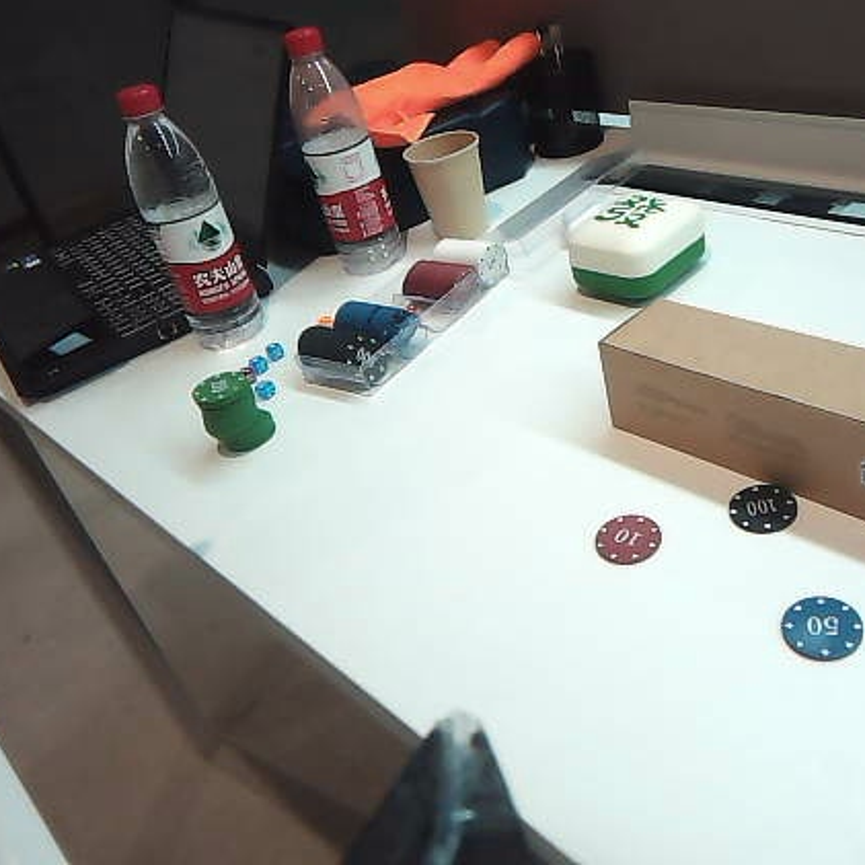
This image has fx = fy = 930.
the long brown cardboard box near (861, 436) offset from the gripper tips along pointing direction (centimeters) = 33.9
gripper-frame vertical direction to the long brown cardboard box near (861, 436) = down
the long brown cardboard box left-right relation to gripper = right
